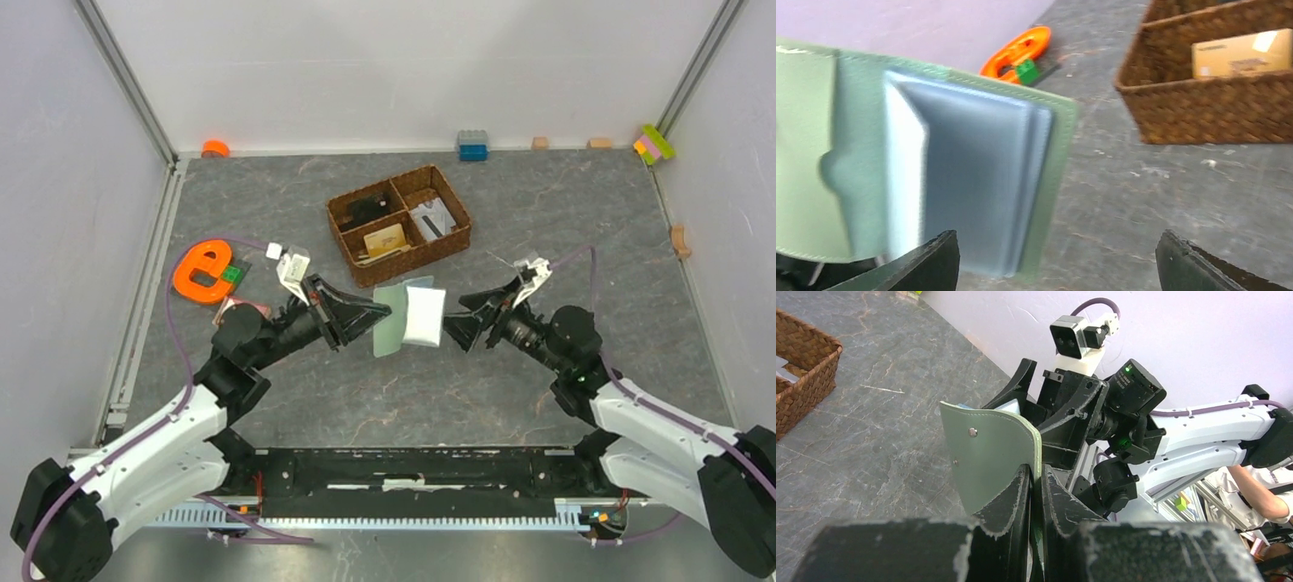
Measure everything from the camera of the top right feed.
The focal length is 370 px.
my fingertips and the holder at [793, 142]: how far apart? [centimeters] 11.9 cm
